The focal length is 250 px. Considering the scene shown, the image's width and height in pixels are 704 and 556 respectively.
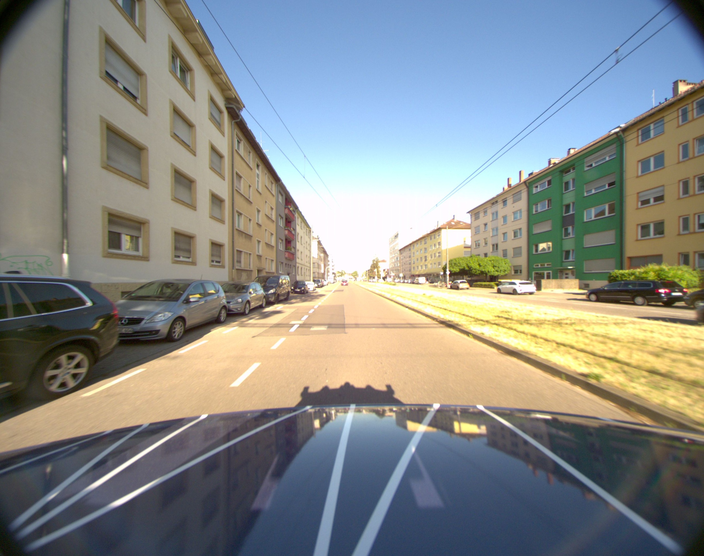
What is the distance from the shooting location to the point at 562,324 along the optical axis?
7.33 m

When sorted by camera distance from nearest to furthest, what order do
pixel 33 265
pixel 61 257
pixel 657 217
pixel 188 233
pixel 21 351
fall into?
1. pixel 21 351
2. pixel 33 265
3. pixel 61 257
4. pixel 188 233
5. pixel 657 217

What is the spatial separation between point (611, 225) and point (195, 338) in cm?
3558

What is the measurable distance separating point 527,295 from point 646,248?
33.4ft

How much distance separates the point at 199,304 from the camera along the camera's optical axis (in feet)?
24.6

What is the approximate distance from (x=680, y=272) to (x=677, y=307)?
21.6 feet

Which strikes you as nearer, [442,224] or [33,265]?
[33,265]

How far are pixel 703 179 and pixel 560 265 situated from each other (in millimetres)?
13038

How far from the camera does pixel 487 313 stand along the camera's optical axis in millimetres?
9510

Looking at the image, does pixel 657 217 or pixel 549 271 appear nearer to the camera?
pixel 657 217

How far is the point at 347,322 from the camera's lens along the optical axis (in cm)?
931

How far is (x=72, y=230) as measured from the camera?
7726 millimetres

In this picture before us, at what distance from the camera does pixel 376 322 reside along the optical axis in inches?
354

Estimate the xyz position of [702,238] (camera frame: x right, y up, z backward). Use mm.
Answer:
(25825, 3117, -18280)

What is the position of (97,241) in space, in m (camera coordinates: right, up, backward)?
(-8.81, 1.36, -8.52)

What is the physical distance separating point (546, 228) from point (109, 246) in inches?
1655

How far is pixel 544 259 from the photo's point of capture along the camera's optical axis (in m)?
32.8

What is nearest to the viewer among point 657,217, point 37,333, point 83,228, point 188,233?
point 37,333

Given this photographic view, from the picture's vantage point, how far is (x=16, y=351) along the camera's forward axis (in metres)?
2.98

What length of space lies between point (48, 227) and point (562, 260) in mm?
41721

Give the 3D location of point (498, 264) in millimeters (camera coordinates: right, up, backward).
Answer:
(21675, 2423, -36984)

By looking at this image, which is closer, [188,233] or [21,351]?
[21,351]

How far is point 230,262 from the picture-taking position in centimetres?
1842
